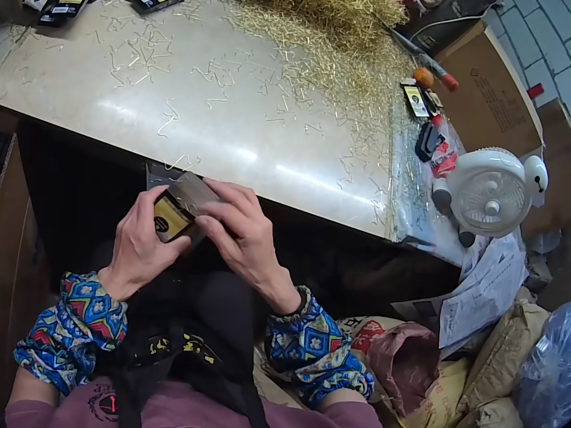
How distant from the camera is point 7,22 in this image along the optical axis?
263 mm

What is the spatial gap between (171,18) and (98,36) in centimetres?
14.0

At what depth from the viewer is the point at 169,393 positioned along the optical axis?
27.1cm

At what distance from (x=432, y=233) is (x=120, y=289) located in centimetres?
60.6

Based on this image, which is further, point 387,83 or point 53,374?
point 387,83

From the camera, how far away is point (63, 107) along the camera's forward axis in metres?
0.319

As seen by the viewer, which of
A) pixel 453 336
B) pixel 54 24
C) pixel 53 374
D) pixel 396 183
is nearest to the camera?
pixel 53 374

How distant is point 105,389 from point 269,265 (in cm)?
24.1

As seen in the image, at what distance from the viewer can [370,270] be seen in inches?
41.82

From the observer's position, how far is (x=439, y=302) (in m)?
0.756

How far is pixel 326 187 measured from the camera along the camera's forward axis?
1.655ft

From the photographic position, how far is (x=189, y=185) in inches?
13.33

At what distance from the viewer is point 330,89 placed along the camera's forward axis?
0.550 m

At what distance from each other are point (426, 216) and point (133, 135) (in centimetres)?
60.7

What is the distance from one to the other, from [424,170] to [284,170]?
1.288 ft

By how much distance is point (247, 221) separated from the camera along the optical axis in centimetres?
32.8

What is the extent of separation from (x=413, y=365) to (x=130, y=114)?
1127mm

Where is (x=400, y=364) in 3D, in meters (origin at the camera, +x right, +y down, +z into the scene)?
(0.444, 0.560, 0.939)

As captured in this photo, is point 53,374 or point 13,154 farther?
point 13,154

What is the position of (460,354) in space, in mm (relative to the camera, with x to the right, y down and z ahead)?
(743, 588, 964)

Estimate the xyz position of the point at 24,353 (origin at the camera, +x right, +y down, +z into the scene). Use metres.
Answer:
(-0.302, 0.190, 0.226)

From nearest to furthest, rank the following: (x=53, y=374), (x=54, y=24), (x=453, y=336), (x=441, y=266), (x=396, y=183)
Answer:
(x=53, y=374) → (x=54, y=24) → (x=396, y=183) → (x=453, y=336) → (x=441, y=266)

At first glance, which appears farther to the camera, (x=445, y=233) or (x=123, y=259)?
(x=445, y=233)
